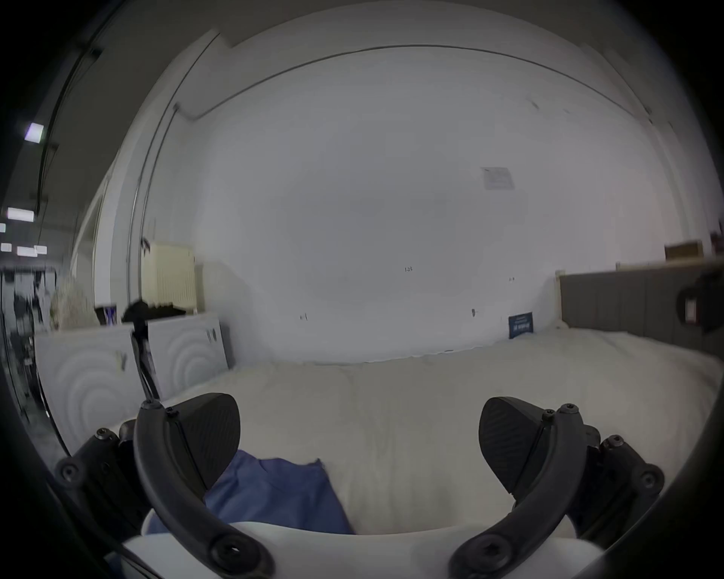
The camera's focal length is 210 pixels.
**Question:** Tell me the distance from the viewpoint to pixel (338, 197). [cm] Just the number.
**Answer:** 120.9

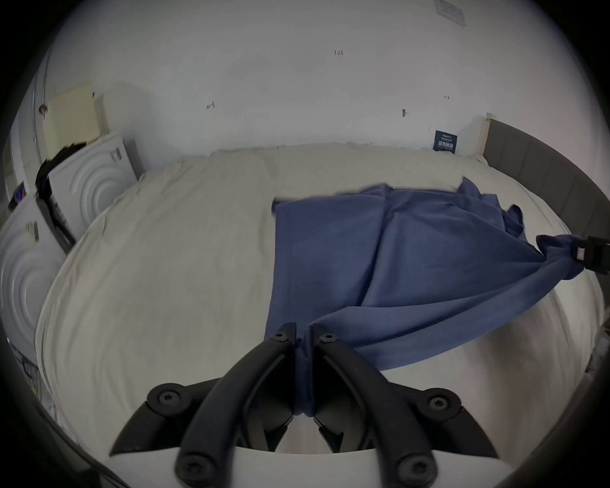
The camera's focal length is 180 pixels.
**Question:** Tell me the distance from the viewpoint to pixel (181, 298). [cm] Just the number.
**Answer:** 21.4

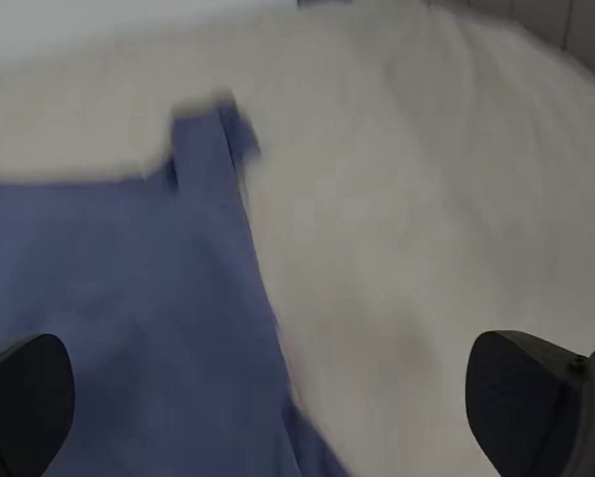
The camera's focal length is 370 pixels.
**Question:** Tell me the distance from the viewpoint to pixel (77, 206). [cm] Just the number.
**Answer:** 34.4

